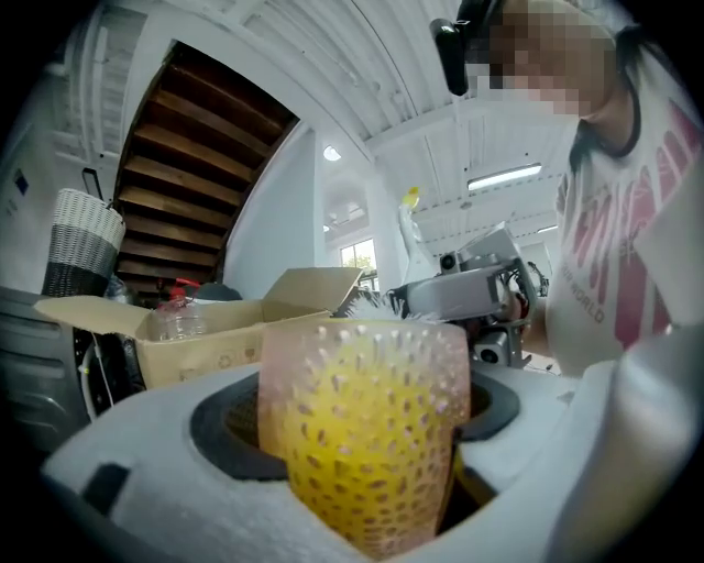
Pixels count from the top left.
Let me check the distance from pixel (268, 156) to pixel (476, 385). (Unit: metres)
=> about 1.882 meters
Depth of pixel (241, 164) from the viewer in metres?
=> about 1.193 meters
Say whether pixel (268, 156) is located less than 2 meters from the camera that shot this.
=> yes
Of pixel (490, 323) and pixel (476, 385), which lies nearer to the camera?
=> pixel (476, 385)
